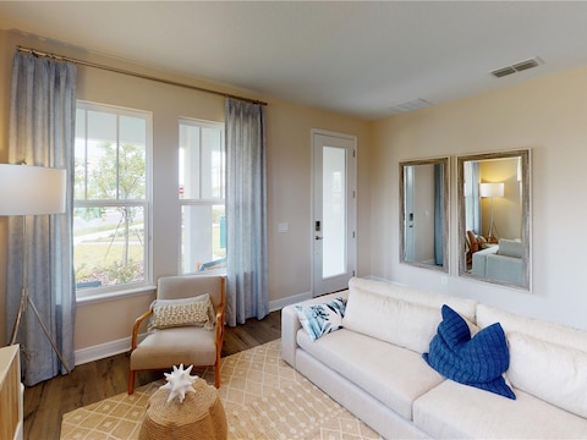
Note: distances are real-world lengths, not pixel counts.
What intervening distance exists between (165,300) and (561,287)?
4.00 m

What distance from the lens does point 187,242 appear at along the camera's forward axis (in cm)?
321

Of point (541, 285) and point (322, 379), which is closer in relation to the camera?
point (322, 379)

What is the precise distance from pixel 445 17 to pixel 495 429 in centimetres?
257

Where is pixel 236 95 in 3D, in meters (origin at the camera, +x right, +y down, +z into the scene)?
(-0.68, -1.45, 3.45)

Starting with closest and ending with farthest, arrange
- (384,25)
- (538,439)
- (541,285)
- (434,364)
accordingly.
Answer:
1. (538,439)
2. (434,364)
3. (384,25)
4. (541,285)

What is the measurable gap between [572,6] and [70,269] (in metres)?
4.22

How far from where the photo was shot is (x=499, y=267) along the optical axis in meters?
3.76

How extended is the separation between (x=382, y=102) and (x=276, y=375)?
140 inches

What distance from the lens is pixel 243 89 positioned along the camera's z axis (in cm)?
349

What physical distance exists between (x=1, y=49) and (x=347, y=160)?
4023 millimetres

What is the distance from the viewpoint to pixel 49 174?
189 centimetres

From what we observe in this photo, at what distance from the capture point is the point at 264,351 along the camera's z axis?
110 inches

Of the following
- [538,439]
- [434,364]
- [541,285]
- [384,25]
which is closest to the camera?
[538,439]

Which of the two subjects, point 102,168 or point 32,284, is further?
point 102,168

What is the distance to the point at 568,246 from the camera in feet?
10.7

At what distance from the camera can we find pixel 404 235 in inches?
183

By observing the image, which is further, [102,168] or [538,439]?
[102,168]

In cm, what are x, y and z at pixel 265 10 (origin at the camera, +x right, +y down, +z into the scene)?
(-20, -147, 209)

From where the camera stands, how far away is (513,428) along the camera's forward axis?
1.46 meters

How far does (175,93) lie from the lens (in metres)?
3.00

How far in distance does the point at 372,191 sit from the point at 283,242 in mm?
1959

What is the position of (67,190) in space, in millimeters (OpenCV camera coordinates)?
(-1879, -248, 2344)
